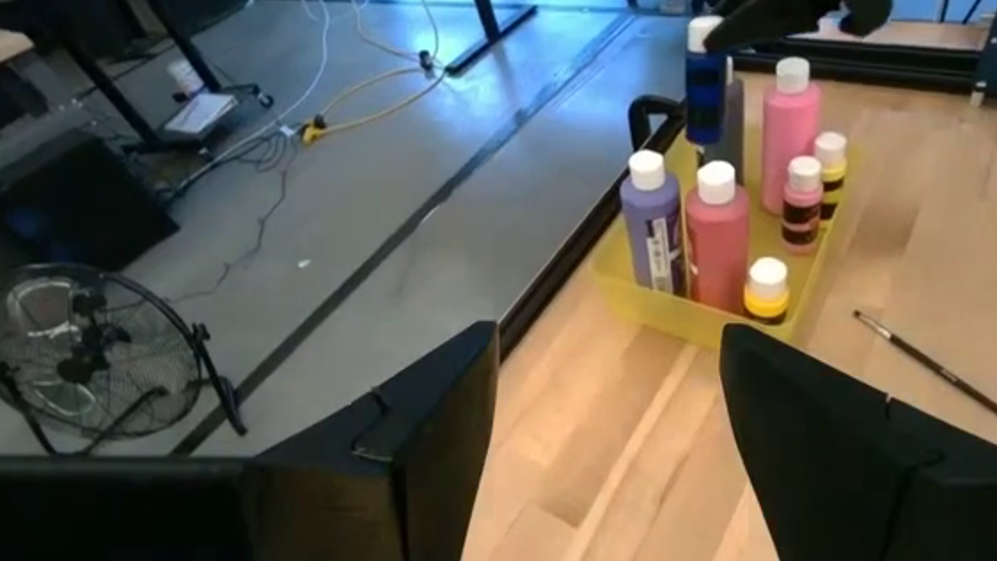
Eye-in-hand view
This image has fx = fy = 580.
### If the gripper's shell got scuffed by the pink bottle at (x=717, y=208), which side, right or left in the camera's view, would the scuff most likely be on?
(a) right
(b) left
a

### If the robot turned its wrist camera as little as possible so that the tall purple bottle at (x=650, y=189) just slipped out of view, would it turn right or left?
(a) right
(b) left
b

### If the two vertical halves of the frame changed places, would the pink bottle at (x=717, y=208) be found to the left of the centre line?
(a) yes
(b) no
a

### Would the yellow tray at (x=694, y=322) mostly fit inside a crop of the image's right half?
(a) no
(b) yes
b

